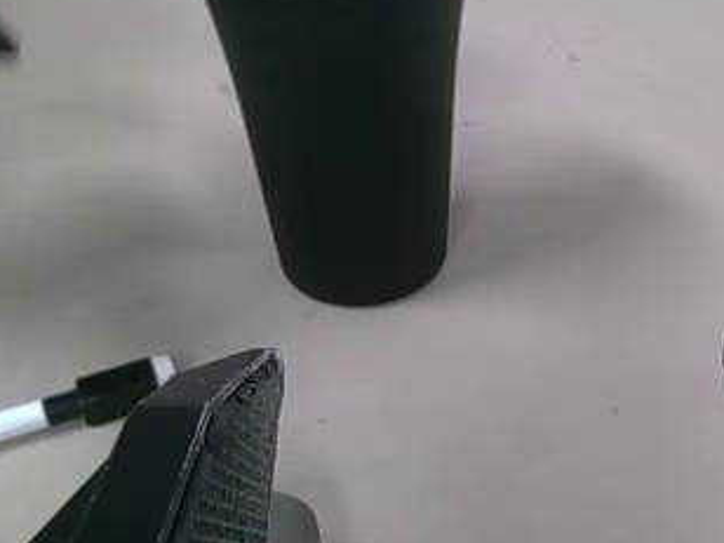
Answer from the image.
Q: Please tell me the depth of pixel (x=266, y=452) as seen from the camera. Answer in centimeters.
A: It's 9.8 cm away.
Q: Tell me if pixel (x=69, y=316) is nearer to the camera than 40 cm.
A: Yes.
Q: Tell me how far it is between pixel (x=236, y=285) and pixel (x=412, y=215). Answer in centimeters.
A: Estimated: 7.0 cm.
